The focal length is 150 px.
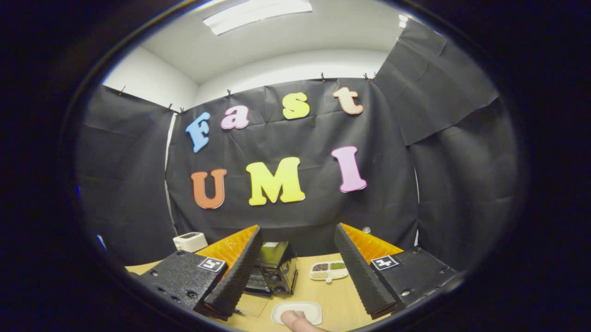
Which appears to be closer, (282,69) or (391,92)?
(391,92)

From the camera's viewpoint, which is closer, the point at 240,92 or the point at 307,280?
the point at 307,280

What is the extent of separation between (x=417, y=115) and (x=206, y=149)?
146.7cm

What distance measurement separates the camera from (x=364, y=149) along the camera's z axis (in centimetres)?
85.2

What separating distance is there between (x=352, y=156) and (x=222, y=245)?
87.9 centimetres

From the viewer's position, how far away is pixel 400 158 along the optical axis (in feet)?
2.642

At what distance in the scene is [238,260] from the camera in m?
0.082

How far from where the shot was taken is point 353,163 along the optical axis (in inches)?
33.47

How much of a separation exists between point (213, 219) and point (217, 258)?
38.79 inches

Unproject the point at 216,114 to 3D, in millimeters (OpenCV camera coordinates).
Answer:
(-672, -524, 1039)

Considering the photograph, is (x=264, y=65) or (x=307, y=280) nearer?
(x=307, y=280)

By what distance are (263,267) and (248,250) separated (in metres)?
0.334

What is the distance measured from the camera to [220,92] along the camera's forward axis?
130.9 centimetres

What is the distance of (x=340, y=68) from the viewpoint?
3.690 ft

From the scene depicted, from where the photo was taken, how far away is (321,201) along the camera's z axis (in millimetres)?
829

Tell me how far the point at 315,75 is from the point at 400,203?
1386 mm

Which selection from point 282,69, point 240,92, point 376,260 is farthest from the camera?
point 282,69

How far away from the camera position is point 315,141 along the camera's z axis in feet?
3.040

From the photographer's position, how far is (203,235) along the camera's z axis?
72.5 centimetres

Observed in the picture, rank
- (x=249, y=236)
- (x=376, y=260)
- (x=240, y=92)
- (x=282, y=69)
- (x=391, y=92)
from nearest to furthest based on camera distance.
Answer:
1. (x=376, y=260)
2. (x=249, y=236)
3. (x=391, y=92)
4. (x=240, y=92)
5. (x=282, y=69)

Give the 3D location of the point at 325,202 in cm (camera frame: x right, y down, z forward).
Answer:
(16.9, 21.8, 82.4)

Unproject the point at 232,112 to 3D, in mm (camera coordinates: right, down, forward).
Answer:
(-511, -505, 1017)

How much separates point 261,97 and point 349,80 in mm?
780
